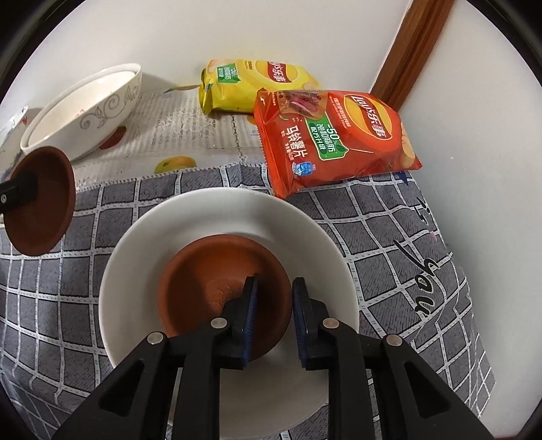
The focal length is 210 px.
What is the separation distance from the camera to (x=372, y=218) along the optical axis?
0.632ft

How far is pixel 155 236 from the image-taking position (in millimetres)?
95

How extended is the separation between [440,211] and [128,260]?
45.3 cm

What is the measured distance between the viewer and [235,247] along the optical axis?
11.4cm

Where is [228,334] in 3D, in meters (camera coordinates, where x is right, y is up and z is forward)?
(-0.018, -0.040, 0.072)

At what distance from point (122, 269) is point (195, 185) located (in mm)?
100

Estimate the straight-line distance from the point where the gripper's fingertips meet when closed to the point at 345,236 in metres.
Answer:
0.079

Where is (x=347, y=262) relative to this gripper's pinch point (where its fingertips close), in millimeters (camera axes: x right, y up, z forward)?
(56, 12, 28)

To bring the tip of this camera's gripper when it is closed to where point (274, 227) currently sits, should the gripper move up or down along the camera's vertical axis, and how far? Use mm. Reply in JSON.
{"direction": "up", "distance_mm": 38}

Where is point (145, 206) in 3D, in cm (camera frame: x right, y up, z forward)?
(-10.7, 2.0, 14.8)

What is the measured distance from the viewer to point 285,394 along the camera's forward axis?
84 mm

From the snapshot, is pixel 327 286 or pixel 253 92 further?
pixel 253 92

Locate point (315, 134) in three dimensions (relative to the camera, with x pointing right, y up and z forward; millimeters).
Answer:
(33, 80, 159)

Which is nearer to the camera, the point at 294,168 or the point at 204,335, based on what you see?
the point at 204,335

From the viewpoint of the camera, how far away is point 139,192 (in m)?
0.150

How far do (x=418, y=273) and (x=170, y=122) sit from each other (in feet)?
1.056

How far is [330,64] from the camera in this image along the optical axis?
29.4cm

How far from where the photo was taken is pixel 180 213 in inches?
3.97

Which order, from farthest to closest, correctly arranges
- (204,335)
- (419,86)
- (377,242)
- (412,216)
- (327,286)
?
(419,86)
(412,216)
(377,242)
(327,286)
(204,335)

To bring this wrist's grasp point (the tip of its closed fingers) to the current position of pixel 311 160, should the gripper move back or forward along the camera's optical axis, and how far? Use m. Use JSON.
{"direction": "forward", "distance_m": 0.026}

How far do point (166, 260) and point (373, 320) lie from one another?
147 mm

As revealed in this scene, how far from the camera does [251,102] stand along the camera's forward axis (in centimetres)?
21.0

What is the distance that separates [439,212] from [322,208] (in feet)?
0.986

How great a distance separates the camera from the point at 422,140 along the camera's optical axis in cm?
31.2

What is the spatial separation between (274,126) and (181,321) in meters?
0.161

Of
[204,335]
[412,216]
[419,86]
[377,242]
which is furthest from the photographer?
[419,86]

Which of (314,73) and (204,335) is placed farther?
(314,73)
